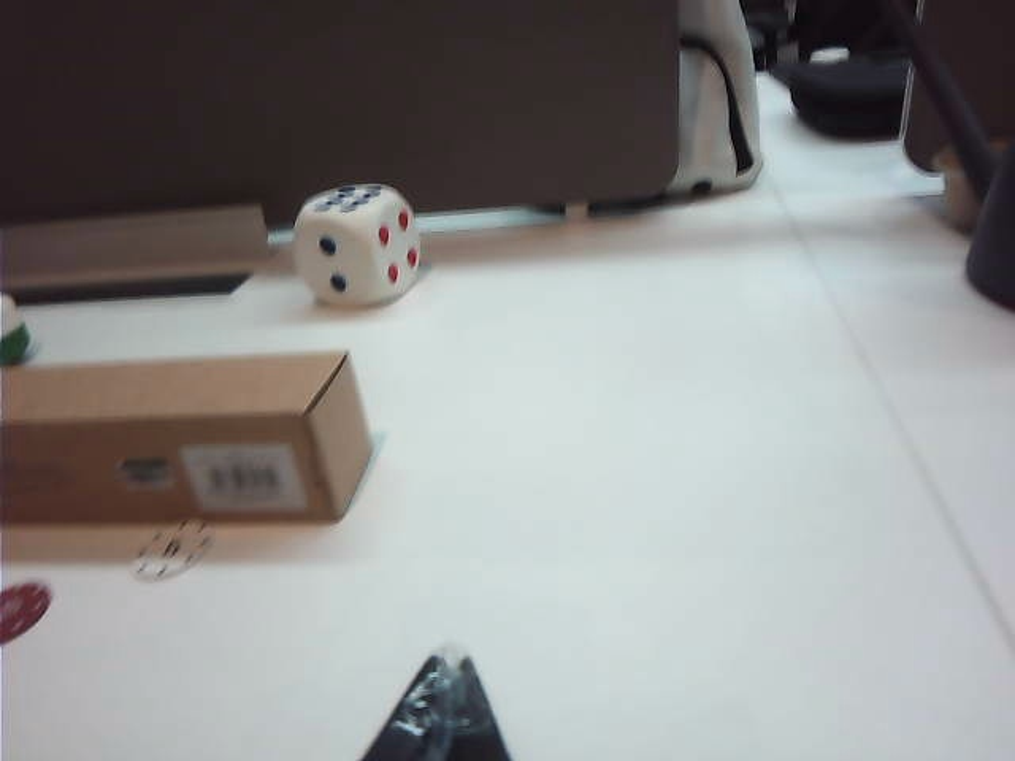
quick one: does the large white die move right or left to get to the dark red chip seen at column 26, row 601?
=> Left
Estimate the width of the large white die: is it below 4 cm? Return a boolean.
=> False
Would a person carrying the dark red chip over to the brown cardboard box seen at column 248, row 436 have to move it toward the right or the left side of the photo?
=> Right
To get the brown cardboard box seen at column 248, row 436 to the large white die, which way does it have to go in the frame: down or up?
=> Up
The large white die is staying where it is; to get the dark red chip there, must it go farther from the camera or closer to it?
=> Farther
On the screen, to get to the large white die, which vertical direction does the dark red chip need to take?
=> Up
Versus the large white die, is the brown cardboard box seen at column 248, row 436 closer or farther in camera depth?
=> Closer
